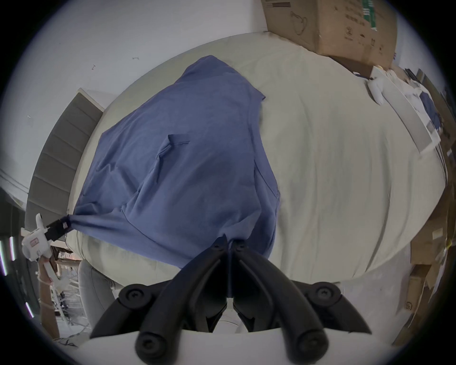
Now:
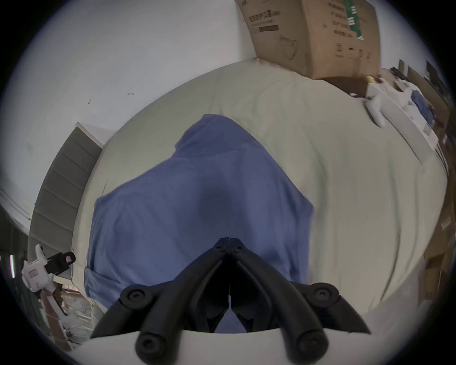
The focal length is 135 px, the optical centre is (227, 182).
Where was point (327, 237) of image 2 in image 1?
[309, 178]
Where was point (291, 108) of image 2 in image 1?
[288, 71]
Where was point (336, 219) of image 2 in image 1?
[320, 163]
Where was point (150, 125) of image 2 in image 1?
[153, 84]
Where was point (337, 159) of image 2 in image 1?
[326, 114]
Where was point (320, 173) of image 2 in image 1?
[306, 121]
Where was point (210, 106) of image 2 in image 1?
hidden
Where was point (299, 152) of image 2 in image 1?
[288, 103]
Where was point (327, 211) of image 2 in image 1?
[310, 154]
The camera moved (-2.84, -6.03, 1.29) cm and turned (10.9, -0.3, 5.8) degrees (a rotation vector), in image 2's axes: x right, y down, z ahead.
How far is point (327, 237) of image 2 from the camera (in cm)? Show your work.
In image 1: (309, 178)
Lens distortion: too large to triangulate
Depth by eye ≈ 14.0 cm
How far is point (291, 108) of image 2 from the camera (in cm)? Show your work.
In image 1: (288, 71)
Lens distortion: too large to triangulate
Depth by eye ≈ 27.6 cm
